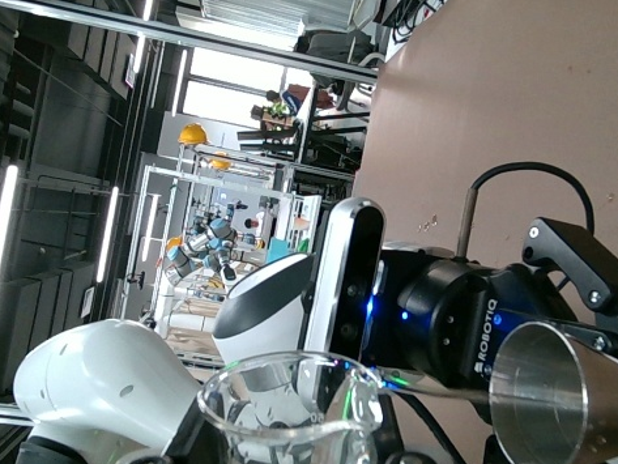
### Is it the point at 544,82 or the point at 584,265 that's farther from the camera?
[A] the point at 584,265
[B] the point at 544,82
[B]

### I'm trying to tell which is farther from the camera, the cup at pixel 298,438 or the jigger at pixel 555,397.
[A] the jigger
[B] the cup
[A]

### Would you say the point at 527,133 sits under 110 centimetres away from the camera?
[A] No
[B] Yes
[B]

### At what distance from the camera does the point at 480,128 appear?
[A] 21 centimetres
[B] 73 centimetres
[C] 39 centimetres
[B]

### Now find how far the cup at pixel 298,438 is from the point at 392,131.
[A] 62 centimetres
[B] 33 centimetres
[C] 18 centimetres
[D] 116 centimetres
[D]

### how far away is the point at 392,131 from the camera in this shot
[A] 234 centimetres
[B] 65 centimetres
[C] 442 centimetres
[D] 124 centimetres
[D]

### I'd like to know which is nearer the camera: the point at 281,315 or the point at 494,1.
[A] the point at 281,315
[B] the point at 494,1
[A]

